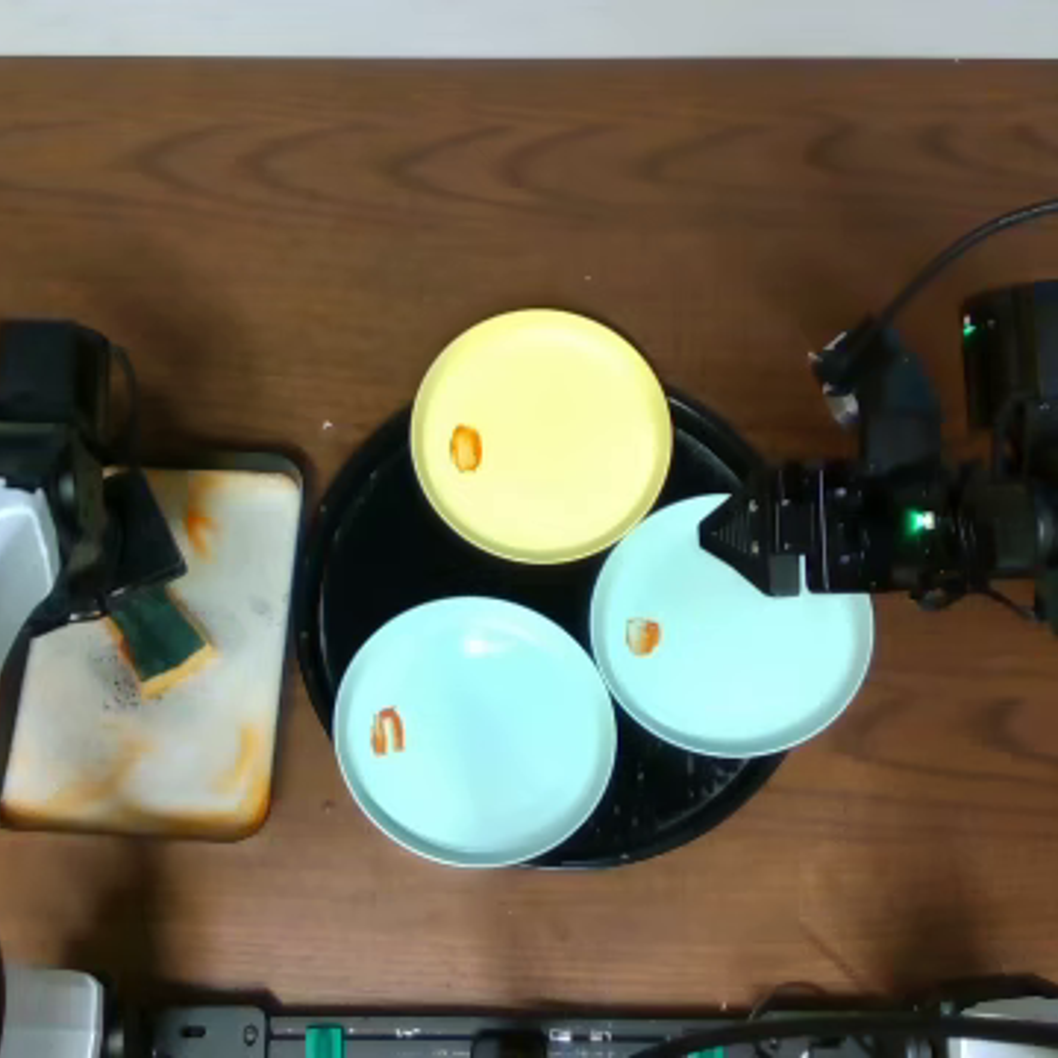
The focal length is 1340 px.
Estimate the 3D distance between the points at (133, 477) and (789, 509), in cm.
37.7
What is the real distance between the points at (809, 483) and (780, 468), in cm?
1.6
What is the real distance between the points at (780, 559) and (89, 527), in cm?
33.5
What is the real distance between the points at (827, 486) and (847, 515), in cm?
1.9
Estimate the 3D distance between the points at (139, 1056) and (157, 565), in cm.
27.2
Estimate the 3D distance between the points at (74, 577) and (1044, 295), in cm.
49.8
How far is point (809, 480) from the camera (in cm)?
64.4
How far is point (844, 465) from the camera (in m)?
0.643
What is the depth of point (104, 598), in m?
0.784
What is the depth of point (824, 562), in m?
0.635
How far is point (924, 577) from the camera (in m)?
0.632
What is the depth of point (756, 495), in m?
0.676
